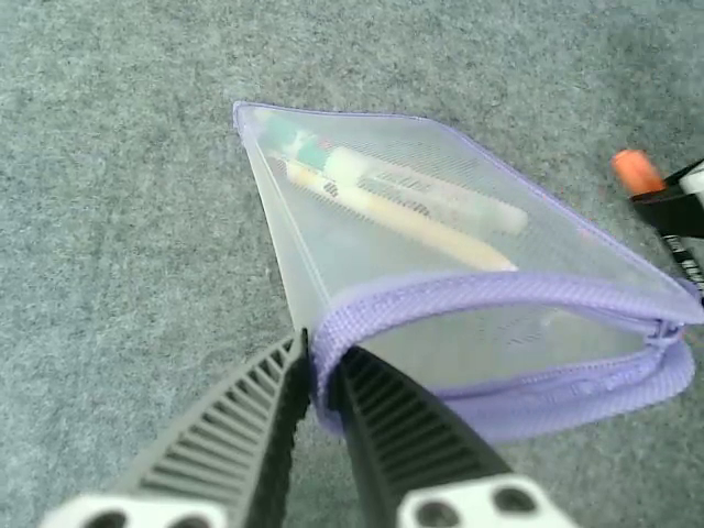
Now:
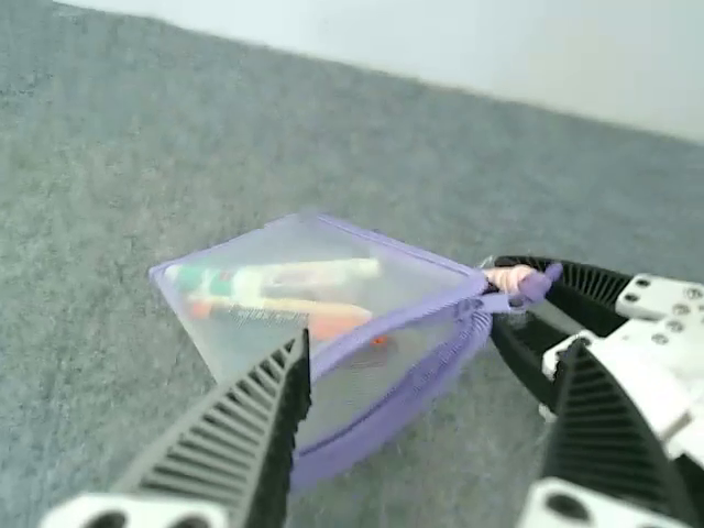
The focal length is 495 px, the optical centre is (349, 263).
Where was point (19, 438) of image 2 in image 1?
[67, 295]
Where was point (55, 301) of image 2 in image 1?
[105, 139]
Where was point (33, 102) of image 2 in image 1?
out of view
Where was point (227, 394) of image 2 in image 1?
on the gripper
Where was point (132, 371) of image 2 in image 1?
[190, 237]
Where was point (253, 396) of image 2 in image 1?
on the gripper
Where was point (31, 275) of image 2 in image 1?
[76, 101]
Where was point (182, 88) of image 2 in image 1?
out of view
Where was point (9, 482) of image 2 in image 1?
[55, 341]
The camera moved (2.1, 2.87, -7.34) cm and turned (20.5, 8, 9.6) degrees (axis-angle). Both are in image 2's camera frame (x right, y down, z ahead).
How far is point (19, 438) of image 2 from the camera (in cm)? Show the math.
Match in image 1: (67, 295)
Lens distortion: small
With the camera's turn undone = (67, 295) rotated by (-20.5, -8, -9.6) degrees = (-48, 566)
Shift in y = 566 - 438 = 128 px
Pixels from centre = 566 - 263 = 303 px
Depth = (focal length · move down - pixels from centre · move ahead) / shift = (495 · 2.87 - 303 · (-7.34)) / 128 = (1420.65 - (-2224.02)) / 128 = 3644.67 / 128 = 28.5 cm
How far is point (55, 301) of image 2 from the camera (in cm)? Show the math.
Match in image 1: (105, 139)
Lens distortion: small
With the camera's turn undone = (105, 139) rotated by (-20.5, -8, -9.6) degrees = (11, 367)
Shift in y = 367 - 301 = 66 px
Pixels from centre = 367 - 263 = 104 px
Depth = (focal length · move down - pixels from centre · move ahead) / shift = (495 · 2.87 - 104 · (-7.34)) / 66 = (1420.65 - (-763.36)) / 66 = 2184.01 / 66 = 33.1 cm
